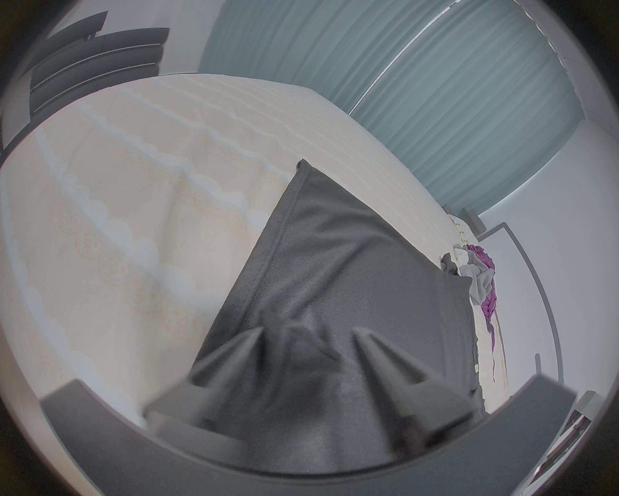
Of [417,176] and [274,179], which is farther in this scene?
[417,176]

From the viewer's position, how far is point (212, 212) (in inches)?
4.57

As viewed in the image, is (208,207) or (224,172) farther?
(224,172)

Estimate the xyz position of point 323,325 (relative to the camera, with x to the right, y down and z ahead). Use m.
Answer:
(0.010, 0.056, 0.116)

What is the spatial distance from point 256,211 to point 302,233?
0.046 m

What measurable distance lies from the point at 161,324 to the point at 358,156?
1.630 feet

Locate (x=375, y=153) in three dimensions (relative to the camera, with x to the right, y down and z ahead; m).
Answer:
(0.256, -0.370, 0.577)

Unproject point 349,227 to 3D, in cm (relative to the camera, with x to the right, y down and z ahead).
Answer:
(4.8, -2.5, 19.5)

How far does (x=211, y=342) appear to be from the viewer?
0.075 m

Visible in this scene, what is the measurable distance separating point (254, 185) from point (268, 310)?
11.6cm

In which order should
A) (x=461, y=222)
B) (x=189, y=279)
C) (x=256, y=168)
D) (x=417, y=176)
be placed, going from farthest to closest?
(x=417, y=176), (x=461, y=222), (x=256, y=168), (x=189, y=279)

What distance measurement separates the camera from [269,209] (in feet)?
0.488

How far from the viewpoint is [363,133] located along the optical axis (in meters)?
0.749

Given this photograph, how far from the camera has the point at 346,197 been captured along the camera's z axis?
8.93 inches

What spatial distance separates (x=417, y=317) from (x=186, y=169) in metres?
0.306

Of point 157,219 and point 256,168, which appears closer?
point 157,219

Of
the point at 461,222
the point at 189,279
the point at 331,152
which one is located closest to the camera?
the point at 189,279

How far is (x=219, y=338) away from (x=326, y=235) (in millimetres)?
127

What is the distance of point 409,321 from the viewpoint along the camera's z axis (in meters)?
0.174

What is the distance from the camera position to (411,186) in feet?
2.195

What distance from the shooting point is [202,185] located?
4.80 inches

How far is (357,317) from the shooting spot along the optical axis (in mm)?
136

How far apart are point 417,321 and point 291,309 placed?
0.578ft
